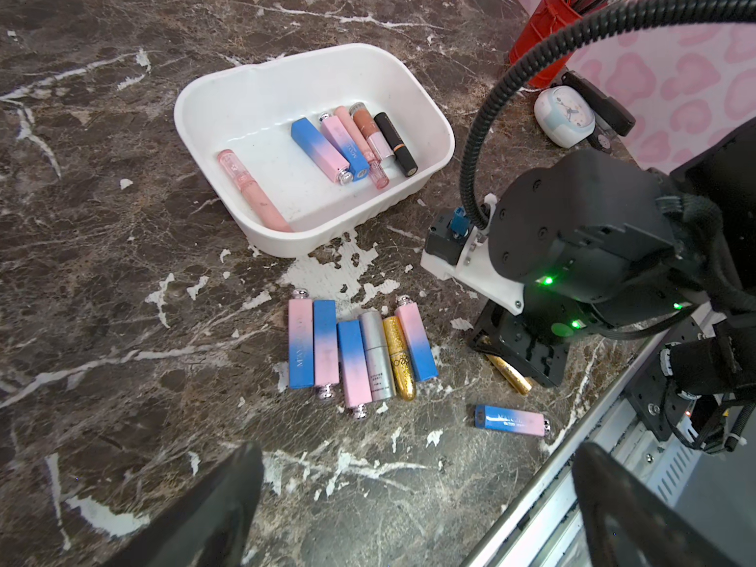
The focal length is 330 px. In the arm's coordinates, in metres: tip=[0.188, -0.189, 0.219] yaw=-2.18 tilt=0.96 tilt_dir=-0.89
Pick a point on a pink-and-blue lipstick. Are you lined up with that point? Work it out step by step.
Pink-and-blue lipstick: pixel (511, 420)
Where the gripper would land, going straight down: (324, 443)
Gap right in the picture ≈ 0.175 m
Gap up in the picture ≈ 0.017 m
Picture right, in the arm's axes = (cos(yaw), sin(yaw)) = (cos(-2.18), sin(-2.18)) = (-0.572, -0.820)
Picture up, in the arm's axes = (-sin(yaw), cos(yaw)) = (0.820, -0.572)
Move = gap right × picture right + gap up × picture up = 0.175 × (-0.572, -0.820) + 0.017 × (0.820, -0.572) = (-0.086, -0.153) m
Goal = tip + move = (0.188, -0.189) + (-0.086, -0.153) = (0.102, -0.342) m
Distance to move = √((-0.086)² + (-0.153)²) = 0.176 m
Lined up (within 0.02 m)? 0.176 ≥ 0.02, so no
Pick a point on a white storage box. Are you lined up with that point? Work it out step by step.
White storage box: pixel (243, 80)
Where the gripper would land, going straight down: (324, 443)
Gap right in the picture ≈ -0.113 m
Gap up in the picture ≈ 0.284 m
Picture right, in the arm's axes = (cos(yaw), sin(yaw)) = (cos(-2.18), sin(-2.18)) = (-0.572, -0.820)
Picture up, in the arm's axes = (-sin(yaw), cos(yaw)) = (0.820, -0.572)
Move = gap right × picture right + gap up × picture up = -0.113 × (-0.572, -0.820) + 0.284 × (0.820, -0.572) = (0.298, -0.070) m
Goal = tip + move = (0.188, -0.189) + (0.298, -0.070) = (0.486, -0.259) m
Distance to move = √(0.298² + (-0.070)²) = 0.306 m
Lined up (within 0.02 m)? 0.306 ≥ 0.02, so no
